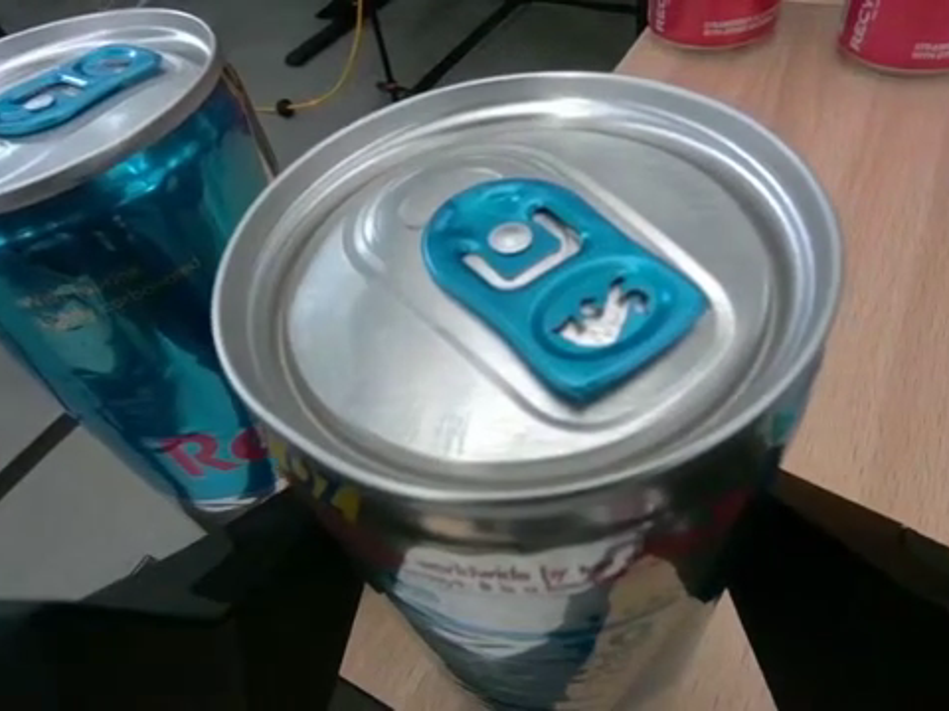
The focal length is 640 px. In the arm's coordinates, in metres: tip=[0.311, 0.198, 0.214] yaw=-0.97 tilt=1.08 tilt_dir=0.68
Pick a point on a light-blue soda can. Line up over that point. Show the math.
Light-blue soda can: pixel (526, 297)
Spot straight below the gripper: (533, 473)
Offset right in the image ≈ 0.003 m
Offset up in the image ≈ -0.010 m (measured parallel to the ground, though from here the point appears above the landing spot)
Image right, in the arm's axes = (cos(yaw), sin(yaw)) = (cos(-0.97), sin(-0.97)) = (0.565, -0.825)
Image up, in the arm's axes = (-sin(yaw), cos(yaw)) = (0.825, 0.565)
Move = offset right * image right + offset up * image up = 0.003 * (0.565, -0.825) + (-0.010) * (0.825, 0.565) = (-0.007, -0.008) m
Goal = tip + move = (0.311, 0.198) + (-0.007, -0.008) = (0.304, 0.190) m
Distance to move = sqrt((-0.007)^2 + (-0.008)^2) = 0.011 m
Lined up to begin with (within 0.02 m)? 0.011 < 0.02, so yes
